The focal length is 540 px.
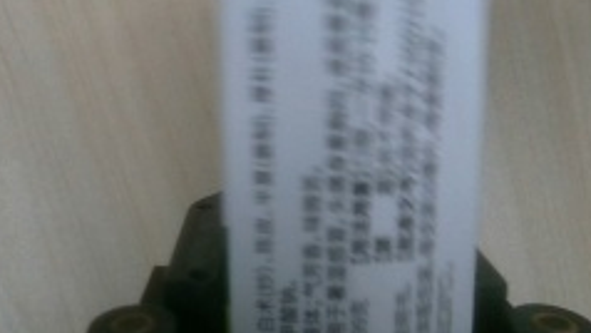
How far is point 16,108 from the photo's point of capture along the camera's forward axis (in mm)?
142

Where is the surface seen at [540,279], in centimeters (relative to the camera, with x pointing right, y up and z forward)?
(7.4, -3.4, 16.6)

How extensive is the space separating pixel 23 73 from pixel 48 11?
1.8 cm

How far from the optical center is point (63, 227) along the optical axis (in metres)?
0.15

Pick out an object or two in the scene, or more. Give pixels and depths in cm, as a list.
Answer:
- printed box [356,209]: 6.4 cm

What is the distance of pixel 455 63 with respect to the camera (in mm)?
64

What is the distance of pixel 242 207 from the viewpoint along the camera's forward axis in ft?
0.21

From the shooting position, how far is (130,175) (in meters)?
0.15

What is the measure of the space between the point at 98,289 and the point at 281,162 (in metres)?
0.11

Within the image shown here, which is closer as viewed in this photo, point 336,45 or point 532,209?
point 336,45

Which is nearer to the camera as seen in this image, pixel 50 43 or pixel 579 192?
pixel 50 43

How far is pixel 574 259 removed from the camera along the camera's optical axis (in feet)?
0.55

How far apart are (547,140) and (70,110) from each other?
0.440 ft

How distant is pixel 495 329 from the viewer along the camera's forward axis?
7.7 cm

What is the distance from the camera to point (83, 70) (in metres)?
0.14

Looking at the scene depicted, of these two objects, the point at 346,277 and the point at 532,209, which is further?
the point at 532,209

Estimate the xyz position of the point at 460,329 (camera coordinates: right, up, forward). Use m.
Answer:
(0.021, -0.021, 0.070)

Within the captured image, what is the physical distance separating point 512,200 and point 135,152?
4.30 inches
